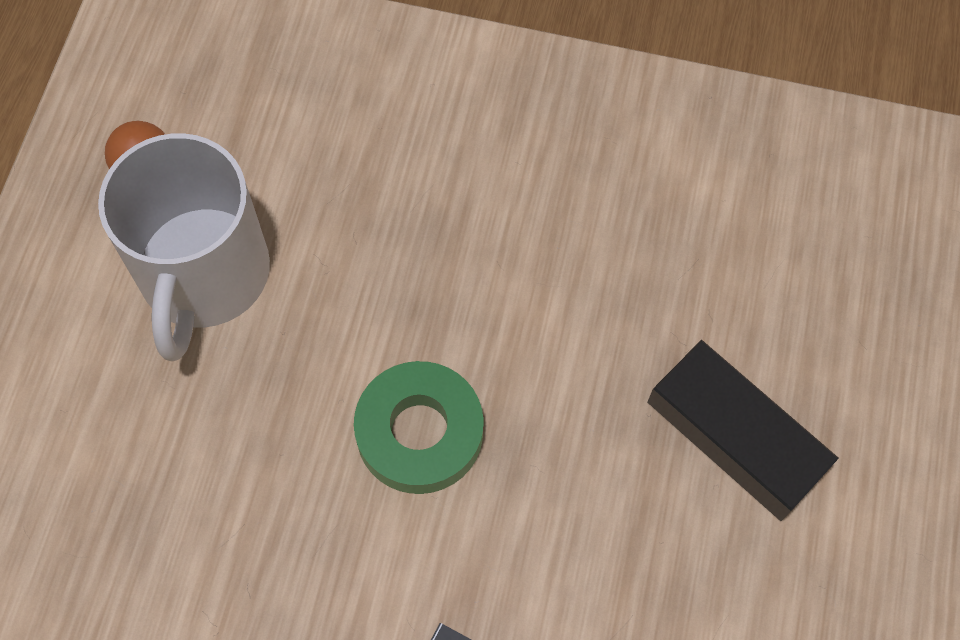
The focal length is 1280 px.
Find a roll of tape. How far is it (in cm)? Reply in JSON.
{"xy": [403, 395], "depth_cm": 71.5}
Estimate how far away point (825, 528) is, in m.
0.709
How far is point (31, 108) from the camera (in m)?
1.821
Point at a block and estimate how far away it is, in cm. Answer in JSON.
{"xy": [741, 430], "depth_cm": 70.2}
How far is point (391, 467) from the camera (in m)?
0.700
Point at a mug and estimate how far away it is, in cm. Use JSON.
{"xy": [180, 219], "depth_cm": 77.2}
